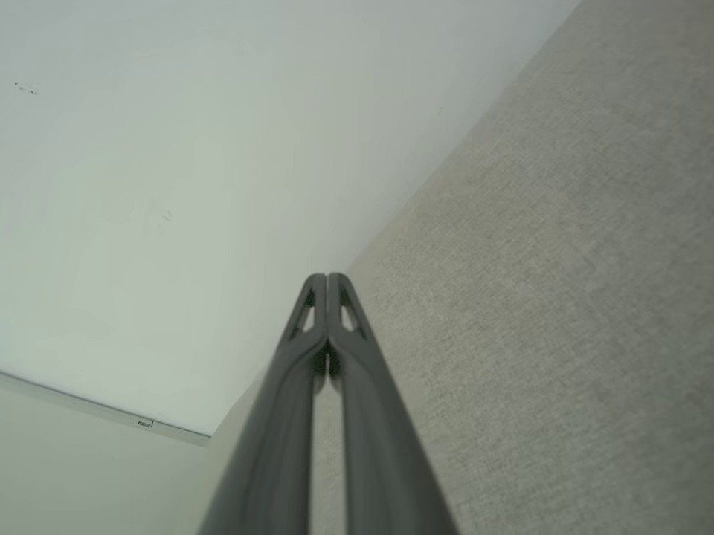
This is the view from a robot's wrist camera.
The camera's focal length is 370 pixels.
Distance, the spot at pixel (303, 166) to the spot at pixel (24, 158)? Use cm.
43.5 centimeters
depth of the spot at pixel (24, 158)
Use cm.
50.7 centimeters
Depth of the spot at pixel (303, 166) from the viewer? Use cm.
55.9 centimeters
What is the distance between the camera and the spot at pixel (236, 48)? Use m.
0.461 meters
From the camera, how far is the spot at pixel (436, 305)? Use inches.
10.4 inches
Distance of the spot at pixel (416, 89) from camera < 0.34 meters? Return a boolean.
false
